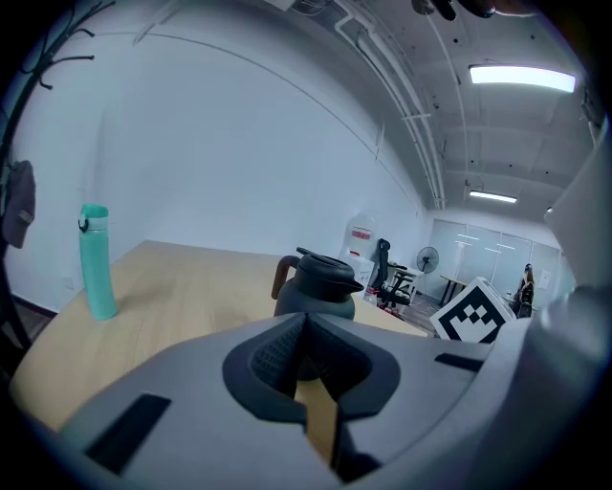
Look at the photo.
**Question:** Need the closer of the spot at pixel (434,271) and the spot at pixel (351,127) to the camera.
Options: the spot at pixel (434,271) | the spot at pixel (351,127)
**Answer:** the spot at pixel (351,127)

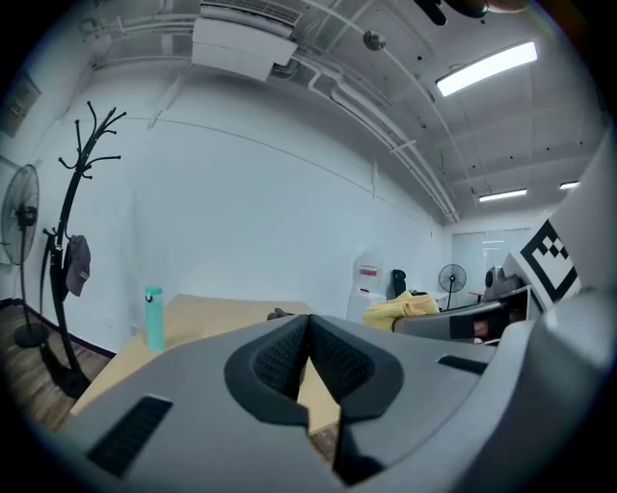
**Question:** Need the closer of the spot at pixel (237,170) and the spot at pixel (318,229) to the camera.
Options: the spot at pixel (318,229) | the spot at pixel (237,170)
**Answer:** the spot at pixel (237,170)

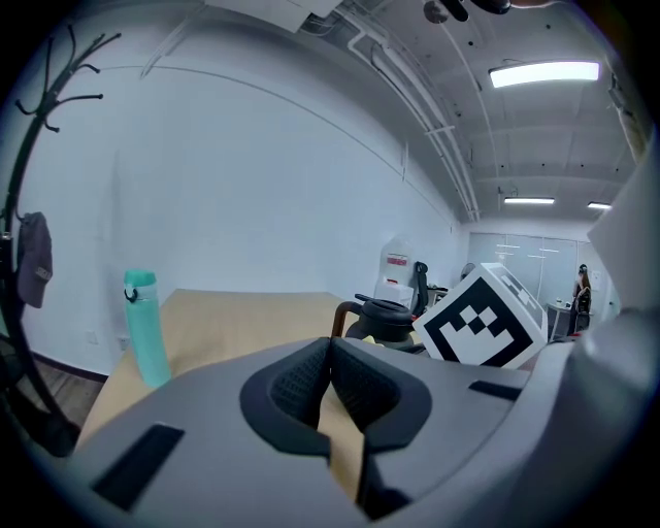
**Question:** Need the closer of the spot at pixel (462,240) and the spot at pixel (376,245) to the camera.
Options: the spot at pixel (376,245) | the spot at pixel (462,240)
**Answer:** the spot at pixel (376,245)

